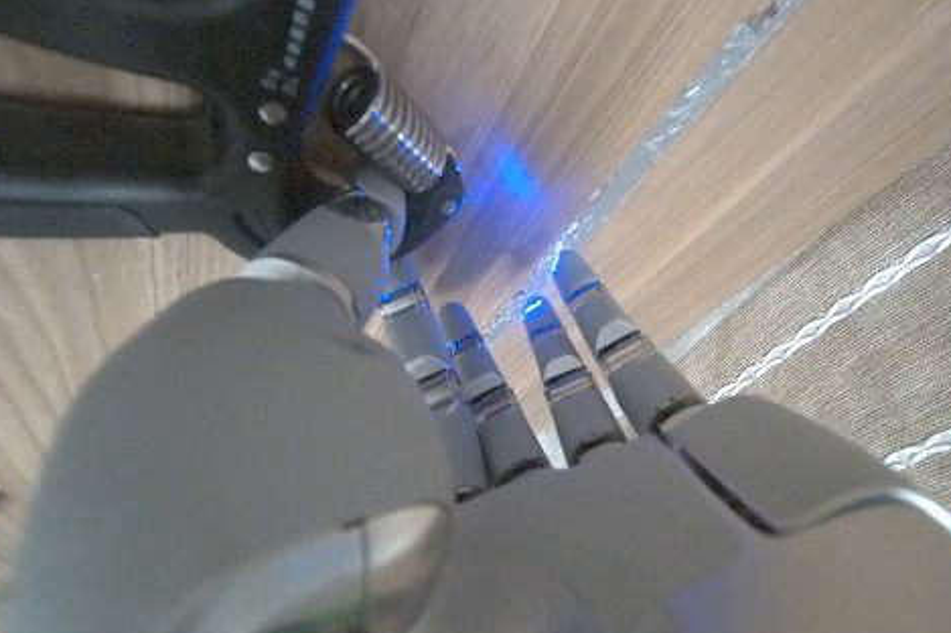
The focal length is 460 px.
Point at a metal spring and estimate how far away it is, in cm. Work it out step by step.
Pixel: (376, 116)
Edges: (354, 143), (407, 96)
Apparent size = √((407 − 354)² + (143 − 96)²) = 71 px
Real size ≈ 1.5 cm
Depth = focal length × real size / apparent size = 460 × 1.5 / 71 = 9.7 cm
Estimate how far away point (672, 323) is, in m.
0.318
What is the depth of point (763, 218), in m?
0.226
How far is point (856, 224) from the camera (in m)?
0.286
